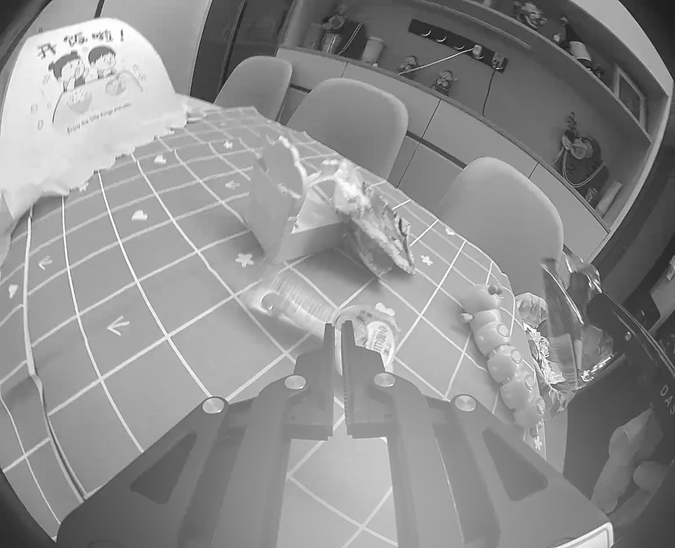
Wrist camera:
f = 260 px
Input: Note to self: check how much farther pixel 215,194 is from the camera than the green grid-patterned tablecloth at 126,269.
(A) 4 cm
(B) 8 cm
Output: B
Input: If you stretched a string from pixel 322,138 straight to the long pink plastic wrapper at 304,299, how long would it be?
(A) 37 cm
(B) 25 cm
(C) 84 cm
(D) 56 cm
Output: C
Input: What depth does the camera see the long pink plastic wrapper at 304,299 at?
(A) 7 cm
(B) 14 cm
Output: B
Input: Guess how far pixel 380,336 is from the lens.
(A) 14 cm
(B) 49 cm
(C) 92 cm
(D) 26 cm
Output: A
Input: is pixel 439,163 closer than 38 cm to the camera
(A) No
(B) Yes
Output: A
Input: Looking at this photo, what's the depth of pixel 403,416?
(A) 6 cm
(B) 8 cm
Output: A
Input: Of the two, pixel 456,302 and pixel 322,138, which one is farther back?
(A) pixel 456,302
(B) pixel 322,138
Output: B
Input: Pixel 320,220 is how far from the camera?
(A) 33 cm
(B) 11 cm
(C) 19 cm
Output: C
